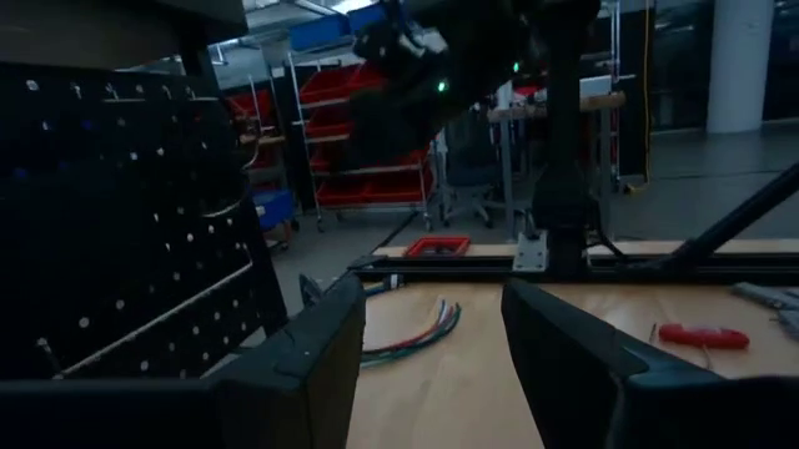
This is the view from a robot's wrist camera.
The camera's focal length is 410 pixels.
[request] What's the along-axis gap between the gripper tips and the peg board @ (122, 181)?
1: 557 mm
2: 1152 mm
3: 270 mm
[reply] 3
[request] side-to-side offset of the peg board from fingertips
1: 273 mm left
2: 273 mm right
[reply] 1
